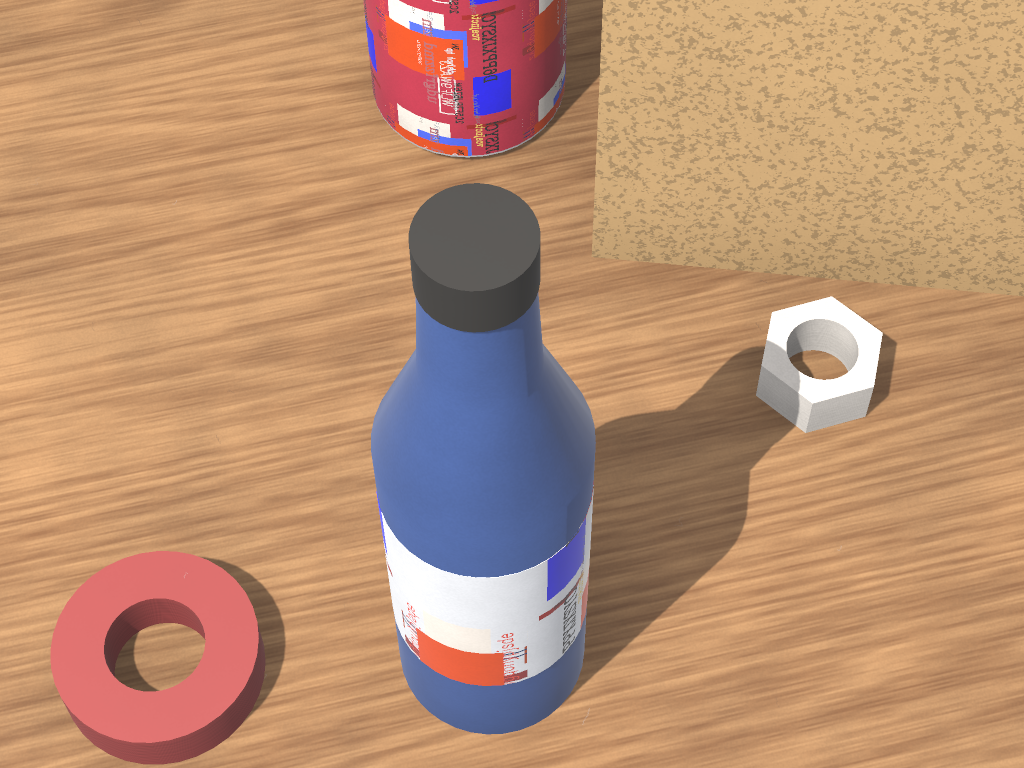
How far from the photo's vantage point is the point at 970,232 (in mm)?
692

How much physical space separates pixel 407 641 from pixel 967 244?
0.246 meters

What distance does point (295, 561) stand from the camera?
669 millimetres

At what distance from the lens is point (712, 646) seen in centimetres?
65.2

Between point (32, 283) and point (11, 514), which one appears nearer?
point (11, 514)

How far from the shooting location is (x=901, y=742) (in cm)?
63.4

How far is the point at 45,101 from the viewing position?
0.771 m

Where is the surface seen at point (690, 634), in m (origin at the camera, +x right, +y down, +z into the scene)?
(0.058, 0.082, 0.654)

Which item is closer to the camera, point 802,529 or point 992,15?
point 992,15

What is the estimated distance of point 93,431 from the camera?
69.5 cm

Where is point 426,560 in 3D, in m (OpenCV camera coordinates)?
(-0.023, 0.047, 0.539)

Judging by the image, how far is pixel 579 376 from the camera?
70.5 cm

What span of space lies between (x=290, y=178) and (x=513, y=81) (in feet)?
0.311

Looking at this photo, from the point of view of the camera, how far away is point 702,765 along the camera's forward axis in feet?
2.069

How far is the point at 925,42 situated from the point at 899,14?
0.015 metres

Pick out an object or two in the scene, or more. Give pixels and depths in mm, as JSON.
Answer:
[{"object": "nut", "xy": [832, 338], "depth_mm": 700}]

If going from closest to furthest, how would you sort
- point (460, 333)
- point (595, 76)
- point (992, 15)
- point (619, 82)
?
point (460, 333) → point (992, 15) → point (619, 82) → point (595, 76)

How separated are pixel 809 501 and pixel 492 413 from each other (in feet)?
0.713
